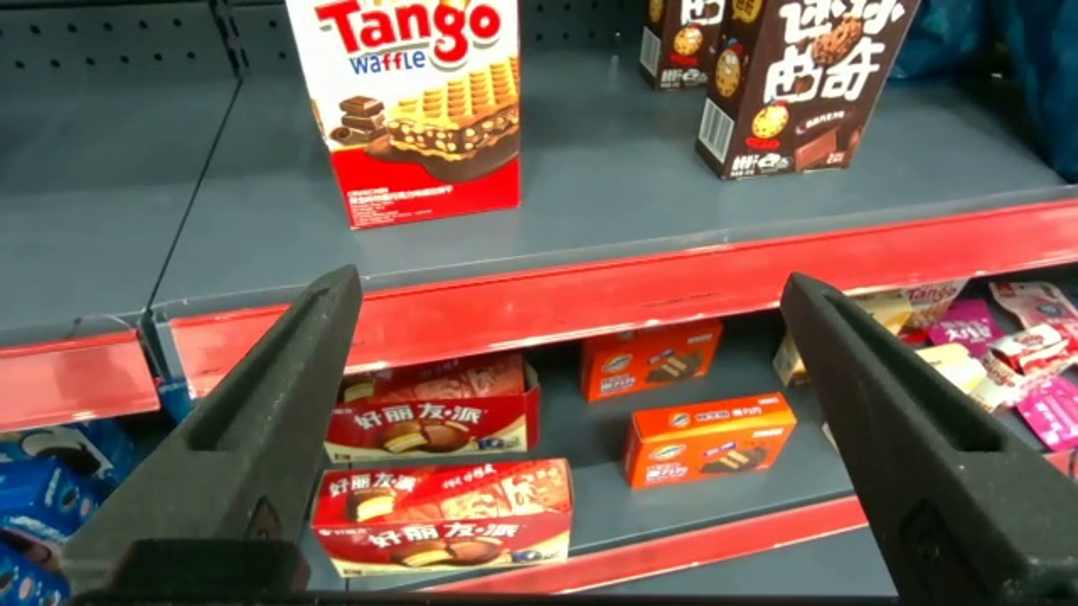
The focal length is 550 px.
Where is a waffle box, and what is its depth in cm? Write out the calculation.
Location: (410, 61)
Edge pixels: (315, 114), (519, 114)
Span in the image = 519 − 315 = 204 px
Physical span ≈ 10.5 cm
Depth = focal length × physical span / span in the image = 550 × 10.5 / 204 = 28.3 cm
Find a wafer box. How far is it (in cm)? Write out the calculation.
Location: (704, 440)
Edge pixels: (625, 452), (791, 428)
Span in the image = √((791 − 625)² + (452 − 428)²) = 168 px
Physical span ≈ 17.7 cm
Depth = focal length × physical span / span in the image = 550 × 17.7 / 168 = 57.9 cm
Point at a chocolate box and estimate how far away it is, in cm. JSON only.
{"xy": [805, 51], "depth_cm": 28.7}
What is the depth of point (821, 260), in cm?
30.7
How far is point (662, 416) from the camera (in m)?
0.573
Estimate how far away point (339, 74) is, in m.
0.263
